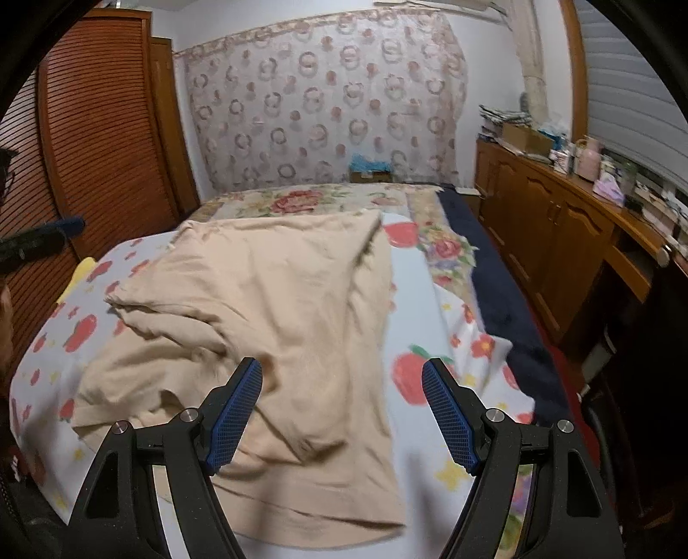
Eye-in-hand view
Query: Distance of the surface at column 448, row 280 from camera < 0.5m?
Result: nope
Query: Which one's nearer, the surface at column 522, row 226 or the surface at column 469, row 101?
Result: The surface at column 522, row 226 is in front.
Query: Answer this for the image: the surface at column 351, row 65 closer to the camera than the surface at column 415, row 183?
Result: yep
